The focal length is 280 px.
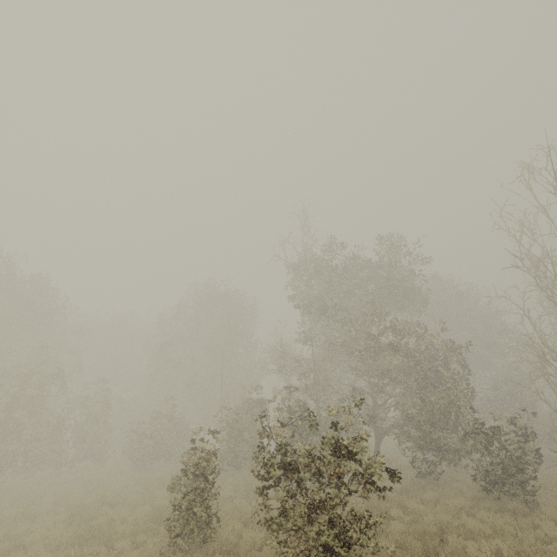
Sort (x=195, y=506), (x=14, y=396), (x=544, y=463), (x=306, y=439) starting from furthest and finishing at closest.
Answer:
(x=544, y=463), (x=14, y=396), (x=306, y=439), (x=195, y=506)

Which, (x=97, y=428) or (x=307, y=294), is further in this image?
(x=97, y=428)

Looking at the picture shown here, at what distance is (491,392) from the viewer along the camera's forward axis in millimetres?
23062

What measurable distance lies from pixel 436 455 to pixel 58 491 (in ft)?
59.8

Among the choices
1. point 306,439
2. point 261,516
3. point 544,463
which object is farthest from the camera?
point 544,463

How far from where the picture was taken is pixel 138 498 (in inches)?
471

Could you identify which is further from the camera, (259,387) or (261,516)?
(259,387)

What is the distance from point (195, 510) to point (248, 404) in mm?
11529

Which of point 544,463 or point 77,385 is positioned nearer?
point 544,463

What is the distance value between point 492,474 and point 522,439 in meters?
1.99

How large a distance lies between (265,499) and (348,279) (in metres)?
13.2

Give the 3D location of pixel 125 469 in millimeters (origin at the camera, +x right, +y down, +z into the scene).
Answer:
(-10472, 13097, 19094)

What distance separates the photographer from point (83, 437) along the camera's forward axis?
1972 centimetres

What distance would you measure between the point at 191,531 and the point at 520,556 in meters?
8.26

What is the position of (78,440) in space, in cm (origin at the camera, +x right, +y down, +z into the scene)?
(-1406, 1143, 1961)

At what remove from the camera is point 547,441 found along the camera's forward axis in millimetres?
22500

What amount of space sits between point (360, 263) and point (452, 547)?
45.2 ft

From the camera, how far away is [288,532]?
235 inches

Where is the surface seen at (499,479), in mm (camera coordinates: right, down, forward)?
(8108, 7372, 10234)

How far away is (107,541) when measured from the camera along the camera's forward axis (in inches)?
332

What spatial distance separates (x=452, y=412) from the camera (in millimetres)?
13359

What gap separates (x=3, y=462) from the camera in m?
14.7
